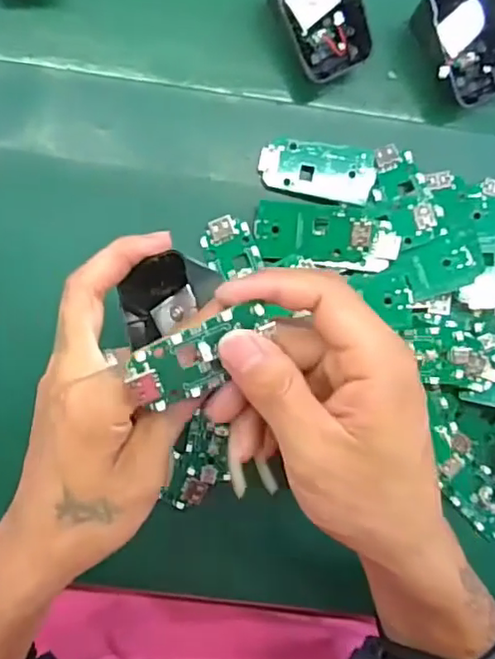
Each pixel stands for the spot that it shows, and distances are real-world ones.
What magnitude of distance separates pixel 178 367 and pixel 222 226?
0.429ft

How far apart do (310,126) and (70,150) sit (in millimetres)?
139

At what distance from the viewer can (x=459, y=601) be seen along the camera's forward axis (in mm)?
257

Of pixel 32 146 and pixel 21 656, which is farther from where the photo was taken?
pixel 32 146

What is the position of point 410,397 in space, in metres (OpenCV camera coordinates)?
(0.062, 0.026, 0.235)

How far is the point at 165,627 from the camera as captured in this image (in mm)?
414

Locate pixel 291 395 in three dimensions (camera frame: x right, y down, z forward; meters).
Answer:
(0.017, 0.026, 0.235)

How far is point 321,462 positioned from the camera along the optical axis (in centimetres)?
23.2

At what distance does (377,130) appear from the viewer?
359mm

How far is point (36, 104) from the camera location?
0.348m

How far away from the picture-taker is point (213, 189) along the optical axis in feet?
1.137

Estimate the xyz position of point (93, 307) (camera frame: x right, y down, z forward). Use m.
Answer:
(-0.067, -0.010, 0.259)

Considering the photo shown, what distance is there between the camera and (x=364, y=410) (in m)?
0.233

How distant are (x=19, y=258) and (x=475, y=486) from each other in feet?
1.008

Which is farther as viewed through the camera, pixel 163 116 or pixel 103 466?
pixel 163 116

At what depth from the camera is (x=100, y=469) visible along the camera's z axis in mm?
240

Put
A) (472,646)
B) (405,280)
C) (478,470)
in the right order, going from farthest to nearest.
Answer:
(478,470)
(405,280)
(472,646)

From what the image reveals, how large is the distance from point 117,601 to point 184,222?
0.279 m

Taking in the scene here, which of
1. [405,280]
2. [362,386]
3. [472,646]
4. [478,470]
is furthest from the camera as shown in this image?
[478,470]

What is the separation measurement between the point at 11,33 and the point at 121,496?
0.910 feet

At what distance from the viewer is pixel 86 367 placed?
256 mm

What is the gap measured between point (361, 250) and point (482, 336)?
85mm

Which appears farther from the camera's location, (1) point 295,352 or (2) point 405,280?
(2) point 405,280
